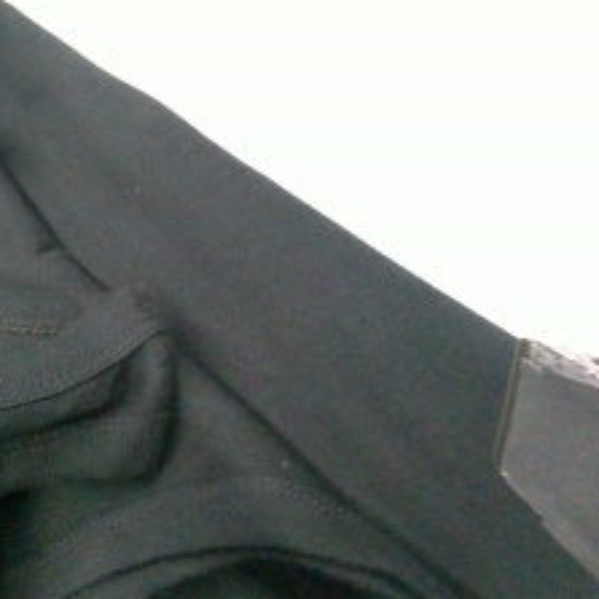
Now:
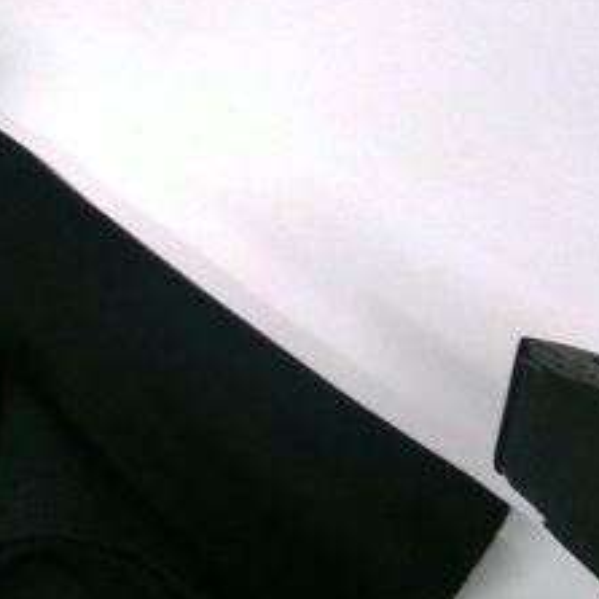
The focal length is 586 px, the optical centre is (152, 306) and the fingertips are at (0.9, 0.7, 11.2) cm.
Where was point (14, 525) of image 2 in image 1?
[209, 527]
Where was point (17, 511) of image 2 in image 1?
[210, 511]
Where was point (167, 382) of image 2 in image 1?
[369, 367]
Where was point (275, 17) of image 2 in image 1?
out of view
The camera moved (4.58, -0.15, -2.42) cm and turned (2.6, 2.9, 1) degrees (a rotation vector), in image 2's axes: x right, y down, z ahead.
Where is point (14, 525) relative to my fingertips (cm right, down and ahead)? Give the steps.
Match in image 1: (209, 527)
Lens distortion: small
Without the rotation = (209, 527) rotated by (-2.6, -2.9, -1) degrees = (184, 556)
Parallax in x = 184 − 14 = 170 px
Pixels from centre = 184 − 152 = 32 px
Depth = (focal length × move right − pixels from centre × move ahead) / parallax = (586 × 4.58 − 32 × (-2.42)) / 170 = (2683.88 − (-77.44)) / 170 = 2761.32 / 170 = 16.2 cm
Right of the camera = (x − centre x) × depth / focal length = (14 − 152) × 16.2 / 586 = -3.8 cm
Down from the camera = (y − centre y) × depth / focal length = (525 − 306) × 16.2 / 586 = 6.1 cm
From the fingertips = (right, down, depth) − fingertips = (-3.8, 6.1, 16.2) − (0.9, 0.7, 11.2) = (-4.7, 5.4, 5.0) cm
Would the fingertips close on that exact spot? no
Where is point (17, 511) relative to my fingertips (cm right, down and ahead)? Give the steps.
Match in image 1: (210, 511)
Lens distortion: small
Without the rotation = (210, 511) rotated by (-2.6, -2.9, -1) degrees = (185, 540)
Parallax in x = 185 − 17 = 168 px
Pixels from centre = 185 − 152 = 33 px
Depth = (focal length × move right − pixels from centre × move ahead) / parallax = (586 × 4.58 − 33 × (-2.42)) / 168 = (2683.88 − (-79.86)) / 168 = 2763.74 / 168 = 16.5 cm
Right of the camera = (x − centre x) × depth / focal length = (17 − 152) × 16.5 / 586 = -3.8 cm
Down from the camera = (y − centre y) × depth / focal length = (511 − 306) × 16.5 / 586 = 5.8 cm
From the fingertips = (right, down, depth) − fingertips = (-3.8, 5.8, 16.5) − (0.9, 0.7, 11.2) = (-4.7, 5.1, 5.3) cm
Would the fingertips close on that exact spot? no
